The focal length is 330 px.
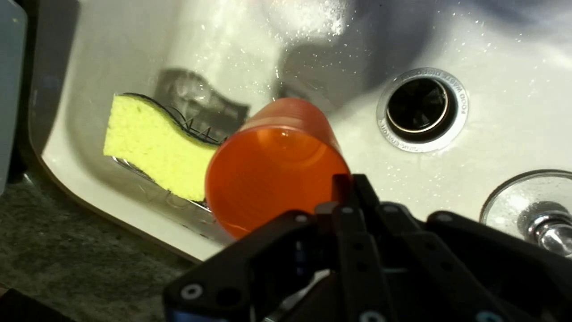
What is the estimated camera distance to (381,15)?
1.298 feet

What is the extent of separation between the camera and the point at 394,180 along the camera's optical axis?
0.48m

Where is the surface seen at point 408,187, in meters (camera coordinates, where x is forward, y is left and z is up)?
(0.475, -0.174, -0.036)

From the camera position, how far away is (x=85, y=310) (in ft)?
1.19

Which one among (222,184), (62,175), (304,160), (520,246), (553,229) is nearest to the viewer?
(520,246)

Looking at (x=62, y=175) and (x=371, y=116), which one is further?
(x=371, y=116)

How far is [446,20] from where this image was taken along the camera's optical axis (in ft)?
1.27

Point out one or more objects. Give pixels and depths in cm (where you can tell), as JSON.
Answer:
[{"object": "cup", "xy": [272, 174]}, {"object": "yellow sponge", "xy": [156, 146], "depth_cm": 32.4}]

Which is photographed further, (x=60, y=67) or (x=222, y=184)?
(x=60, y=67)

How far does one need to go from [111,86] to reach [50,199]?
12.9 cm

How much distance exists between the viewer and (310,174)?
0.23 m

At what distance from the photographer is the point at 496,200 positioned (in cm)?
45.3

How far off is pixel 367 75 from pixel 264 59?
137mm

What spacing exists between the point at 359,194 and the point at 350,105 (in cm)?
31.9

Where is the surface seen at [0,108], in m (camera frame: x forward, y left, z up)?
(0.248, 0.217, 0.041)

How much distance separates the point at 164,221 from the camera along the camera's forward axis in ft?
1.13

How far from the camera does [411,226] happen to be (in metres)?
0.12

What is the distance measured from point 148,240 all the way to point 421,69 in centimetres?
37.5
